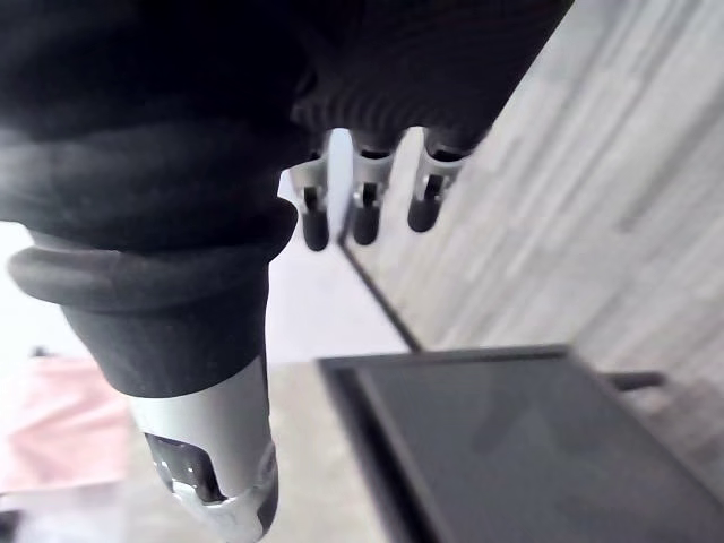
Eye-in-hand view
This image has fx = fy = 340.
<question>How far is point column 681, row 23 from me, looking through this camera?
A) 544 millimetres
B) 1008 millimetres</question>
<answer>A</answer>
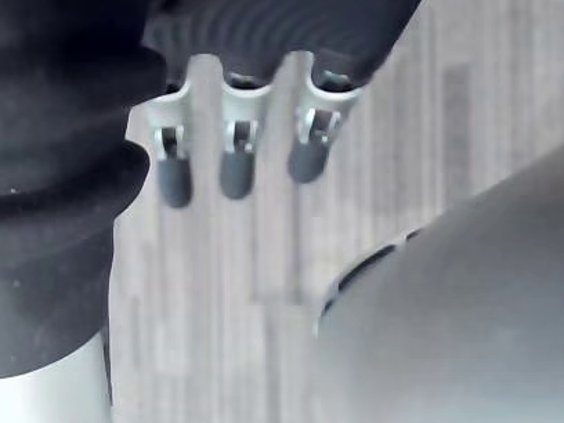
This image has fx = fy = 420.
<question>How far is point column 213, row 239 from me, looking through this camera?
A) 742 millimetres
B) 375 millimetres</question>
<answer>A</answer>
